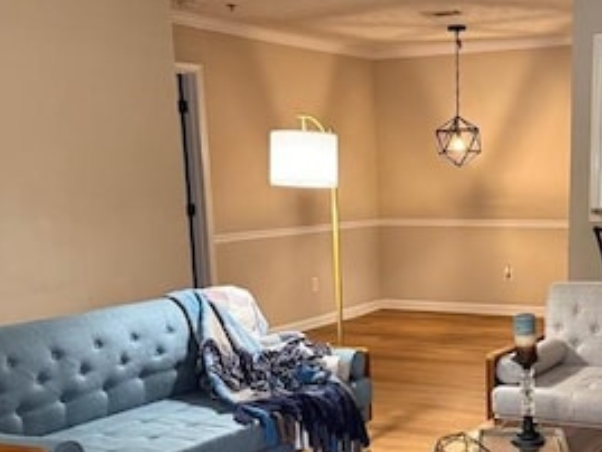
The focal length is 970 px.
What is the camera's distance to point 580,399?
3.72 m

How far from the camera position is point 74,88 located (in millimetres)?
5708

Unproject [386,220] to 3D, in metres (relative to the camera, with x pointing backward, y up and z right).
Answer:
(-9.49, 0.05, 0.83)

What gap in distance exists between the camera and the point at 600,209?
5.73 metres

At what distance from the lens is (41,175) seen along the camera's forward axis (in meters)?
5.51

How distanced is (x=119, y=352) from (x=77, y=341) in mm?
190

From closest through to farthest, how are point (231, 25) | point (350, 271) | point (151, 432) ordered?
1. point (151, 432)
2. point (231, 25)
3. point (350, 271)

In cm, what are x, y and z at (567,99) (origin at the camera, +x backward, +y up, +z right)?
(-844, 111, 233)

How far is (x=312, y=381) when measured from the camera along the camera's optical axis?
4.01 metres

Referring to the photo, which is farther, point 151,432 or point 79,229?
point 79,229

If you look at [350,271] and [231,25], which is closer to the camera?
[231,25]

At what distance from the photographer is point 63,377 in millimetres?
3679

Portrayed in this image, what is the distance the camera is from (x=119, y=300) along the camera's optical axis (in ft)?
19.6

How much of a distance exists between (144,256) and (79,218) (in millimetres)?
560

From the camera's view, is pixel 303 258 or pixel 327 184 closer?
pixel 327 184

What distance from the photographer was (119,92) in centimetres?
599

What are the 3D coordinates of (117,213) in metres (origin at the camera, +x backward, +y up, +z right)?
(-5.96, 0.06, -1.06)

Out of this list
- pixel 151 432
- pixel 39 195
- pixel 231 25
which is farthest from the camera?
pixel 231 25

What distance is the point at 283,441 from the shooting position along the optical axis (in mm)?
3721

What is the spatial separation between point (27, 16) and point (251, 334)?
2.29m

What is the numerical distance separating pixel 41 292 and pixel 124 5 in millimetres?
1739

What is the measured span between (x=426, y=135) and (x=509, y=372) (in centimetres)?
540

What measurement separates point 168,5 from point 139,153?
36.7 inches
